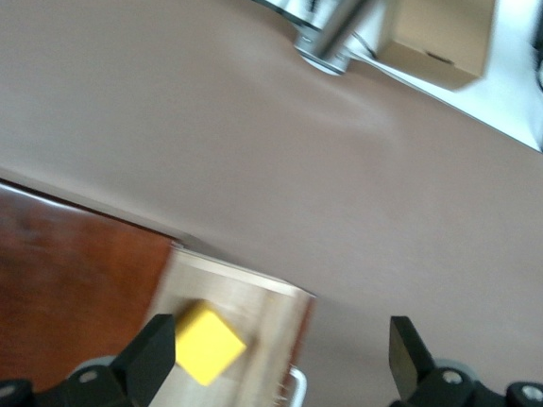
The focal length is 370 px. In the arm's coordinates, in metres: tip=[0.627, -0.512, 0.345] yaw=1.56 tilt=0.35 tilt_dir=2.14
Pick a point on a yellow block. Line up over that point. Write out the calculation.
Yellow block: pixel (209, 346)
Where the gripper would land: (236, 282)
Error right in the picture ≈ -0.025 m
Error up in the picture ≈ -0.055 m
Picture right, in the arm's axes = (cos(yaw), sin(yaw)) = (cos(1.56), sin(1.56)) = (0.011, 1.000)
Picture up, in the arm's axes = (-sin(yaw), cos(yaw)) = (-1.000, 0.011)
Move = error right × picture right + error up × picture up = -0.025 × (0.011, 1.000) + (-0.055) × (-1.000, 0.011) = (0.055, -0.026) m
New position = tip + move = (0.627, -0.512) + (0.055, -0.026) = (0.682, -0.538) m
Distance to move = √(0.055² + (-0.026)²) = 0.061 m
Lined up before the move (within 0.02 m)? 0.061 ≥ 0.02, so no
